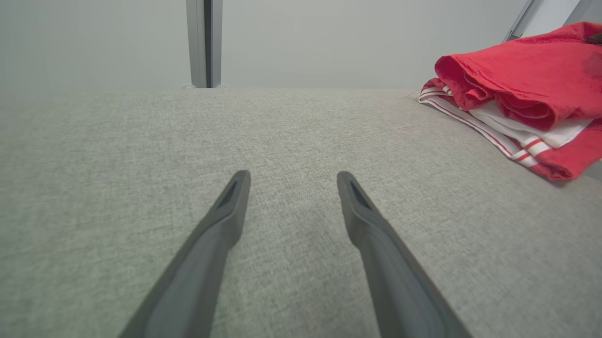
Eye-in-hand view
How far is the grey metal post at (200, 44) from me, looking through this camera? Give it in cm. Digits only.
48.4

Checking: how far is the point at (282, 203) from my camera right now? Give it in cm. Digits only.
12.3

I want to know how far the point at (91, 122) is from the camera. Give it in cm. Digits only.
15.8

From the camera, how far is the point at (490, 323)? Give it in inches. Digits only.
3.7

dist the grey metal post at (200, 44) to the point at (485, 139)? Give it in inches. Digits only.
20.8

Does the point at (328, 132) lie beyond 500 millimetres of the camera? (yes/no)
no

